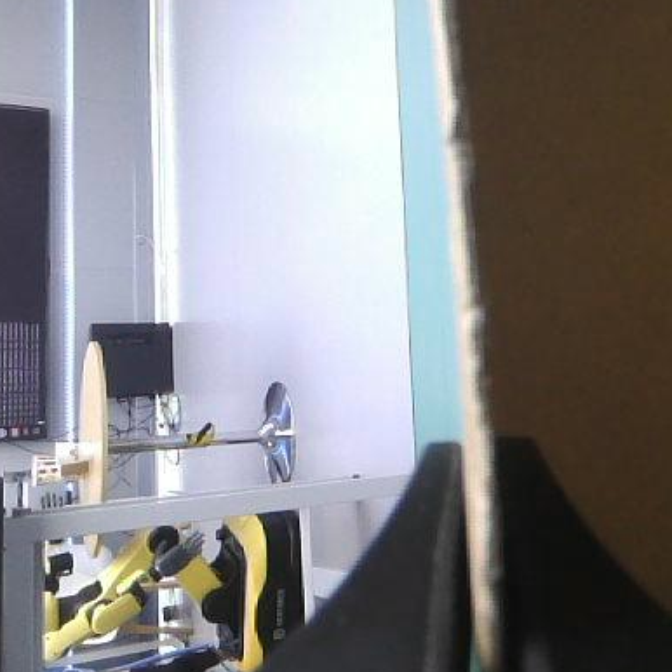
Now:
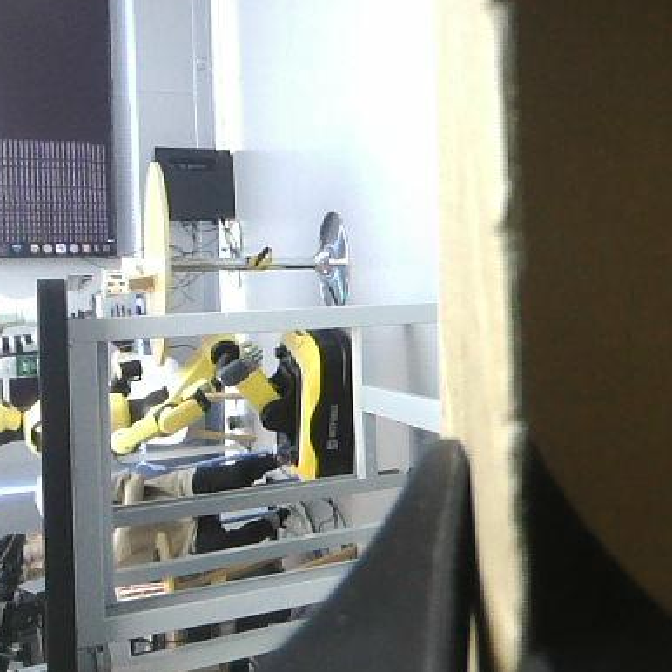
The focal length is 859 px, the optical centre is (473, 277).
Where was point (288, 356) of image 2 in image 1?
[230, 537]
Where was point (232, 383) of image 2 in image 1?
[171, 573]
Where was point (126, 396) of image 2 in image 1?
[55, 593]
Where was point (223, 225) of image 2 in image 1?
[161, 400]
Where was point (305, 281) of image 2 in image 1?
[249, 455]
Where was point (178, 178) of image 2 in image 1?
[116, 354]
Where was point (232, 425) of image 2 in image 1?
[167, 617]
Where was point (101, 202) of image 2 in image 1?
[33, 383]
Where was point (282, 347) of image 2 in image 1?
[225, 528]
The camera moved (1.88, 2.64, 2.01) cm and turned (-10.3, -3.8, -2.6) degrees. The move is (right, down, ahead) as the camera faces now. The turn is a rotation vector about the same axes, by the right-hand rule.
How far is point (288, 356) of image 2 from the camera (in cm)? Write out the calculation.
Same point in image 1: (230, 537)
Lens distortion: small
With the camera's turn undone = (230, 537) rotated by (10.3, 3.8, 2.6) degrees = (291, 363)
Parallax in y = 363 - 356 = 7 px, too small to triangulate
Estimated depth ≈ 372.7 cm
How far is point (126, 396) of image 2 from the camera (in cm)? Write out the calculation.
Same point in image 1: (55, 593)
Lens distortion: small
With the camera's turn undone = (55, 593) rotated by (10.3, 3.8, 2.6) degrees = (131, 404)
Parallax in y = 404 - 396 = 8 px, too small to triangulate
Estimated depth ≈ 352.1 cm
